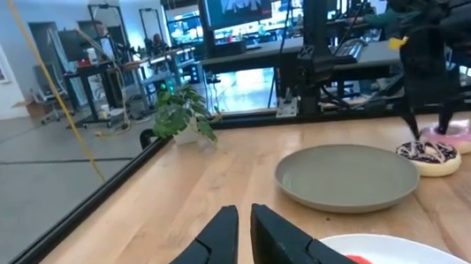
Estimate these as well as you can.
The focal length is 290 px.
My fingers vs the grey plate located at <340, 177>: how far apart, left to right? Roughly is fine.
=> Measured left/right from the fingertips, the grey plate located at <340, 177> sits 19 centimeters to the right.
fingertips to the white plate located at <398, 255> under 17 centimeters? Answer yes or no.
=> no
The grey plate located at <340, 177>: how far in front of the fingers, along the direction the hand points? Roughly is fine.
=> Looking down the gripper's axis, the fingertips are behind the grey plate located at <340, 177> by 32 centimeters.
